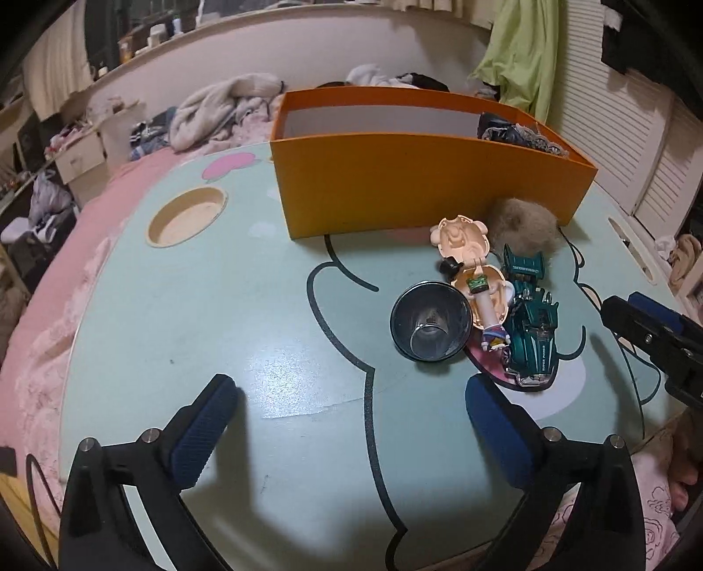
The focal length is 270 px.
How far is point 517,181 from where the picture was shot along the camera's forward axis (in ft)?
0.460

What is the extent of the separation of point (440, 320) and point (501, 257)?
0.074 metres

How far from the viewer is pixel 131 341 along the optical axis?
124 millimetres

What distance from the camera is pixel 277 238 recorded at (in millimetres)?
168

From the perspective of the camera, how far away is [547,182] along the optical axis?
0.464 ft

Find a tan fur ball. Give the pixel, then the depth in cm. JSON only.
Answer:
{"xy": [523, 220], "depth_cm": 12.5}

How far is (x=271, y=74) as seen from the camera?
838 millimetres

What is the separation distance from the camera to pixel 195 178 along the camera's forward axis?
0.225 meters

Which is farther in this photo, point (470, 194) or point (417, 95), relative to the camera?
point (417, 95)

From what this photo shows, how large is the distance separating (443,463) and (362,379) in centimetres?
5.2

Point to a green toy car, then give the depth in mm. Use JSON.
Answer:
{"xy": [534, 330], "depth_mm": 103}

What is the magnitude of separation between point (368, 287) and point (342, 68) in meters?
1.299

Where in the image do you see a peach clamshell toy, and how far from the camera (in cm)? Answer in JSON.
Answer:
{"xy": [466, 246], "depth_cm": 13.0}

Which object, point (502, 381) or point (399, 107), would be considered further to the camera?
point (399, 107)

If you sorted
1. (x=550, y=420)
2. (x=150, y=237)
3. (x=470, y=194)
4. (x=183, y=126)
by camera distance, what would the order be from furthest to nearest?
(x=183, y=126) → (x=150, y=237) → (x=470, y=194) → (x=550, y=420)

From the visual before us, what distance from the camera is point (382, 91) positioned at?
190 mm

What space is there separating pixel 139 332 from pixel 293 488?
0.415ft

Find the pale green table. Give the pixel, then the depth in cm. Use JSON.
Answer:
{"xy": [220, 308], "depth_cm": 13.8}

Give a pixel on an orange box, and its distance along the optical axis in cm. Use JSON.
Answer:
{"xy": [422, 193], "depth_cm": 14.6}

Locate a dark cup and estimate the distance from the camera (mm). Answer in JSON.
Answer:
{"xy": [431, 321], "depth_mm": 113}

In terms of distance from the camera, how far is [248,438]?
99mm

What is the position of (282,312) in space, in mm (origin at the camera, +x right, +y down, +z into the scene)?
(-36, 7, 136)

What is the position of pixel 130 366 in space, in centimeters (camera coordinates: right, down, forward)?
(-12.8, 3.9, 11.5)
